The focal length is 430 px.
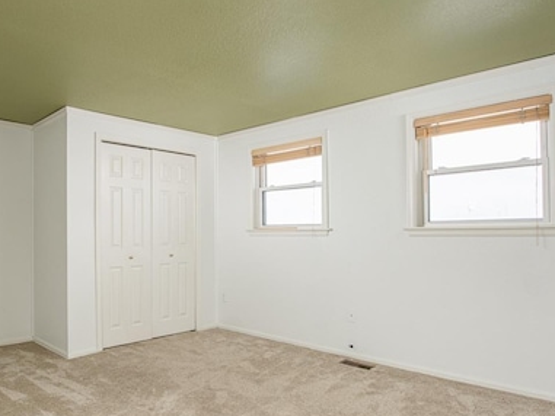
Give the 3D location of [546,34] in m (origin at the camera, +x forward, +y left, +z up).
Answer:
(2.95, -1.63, 1.07)

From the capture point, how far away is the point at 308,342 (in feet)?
14.5

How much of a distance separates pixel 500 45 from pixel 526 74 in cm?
47

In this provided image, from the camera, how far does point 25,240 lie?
4349mm

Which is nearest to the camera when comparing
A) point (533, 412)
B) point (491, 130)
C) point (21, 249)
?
point (533, 412)

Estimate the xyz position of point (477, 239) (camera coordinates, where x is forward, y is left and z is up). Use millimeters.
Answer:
(3542, -1479, -239)

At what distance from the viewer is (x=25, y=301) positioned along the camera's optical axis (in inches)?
171

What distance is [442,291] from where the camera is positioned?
3.68m

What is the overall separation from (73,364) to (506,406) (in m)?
3.31

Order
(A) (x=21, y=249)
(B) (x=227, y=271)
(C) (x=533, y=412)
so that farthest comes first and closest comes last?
(B) (x=227, y=271), (A) (x=21, y=249), (C) (x=533, y=412)

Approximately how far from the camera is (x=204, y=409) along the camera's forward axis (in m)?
2.77

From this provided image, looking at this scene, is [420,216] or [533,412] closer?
[533,412]

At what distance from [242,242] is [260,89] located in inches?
78.1

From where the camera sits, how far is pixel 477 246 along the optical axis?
354cm

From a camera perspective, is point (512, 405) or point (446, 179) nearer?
point (512, 405)

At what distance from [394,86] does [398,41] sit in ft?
2.97

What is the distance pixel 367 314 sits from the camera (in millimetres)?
4052

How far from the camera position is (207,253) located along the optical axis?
17.1 feet

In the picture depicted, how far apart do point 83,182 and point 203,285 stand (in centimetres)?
194

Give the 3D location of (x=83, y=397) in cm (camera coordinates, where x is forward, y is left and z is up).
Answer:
(285, 137, -134)

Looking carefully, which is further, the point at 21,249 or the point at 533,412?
the point at 21,249

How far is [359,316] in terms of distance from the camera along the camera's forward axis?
13.4ft

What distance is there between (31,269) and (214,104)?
8.92 feet
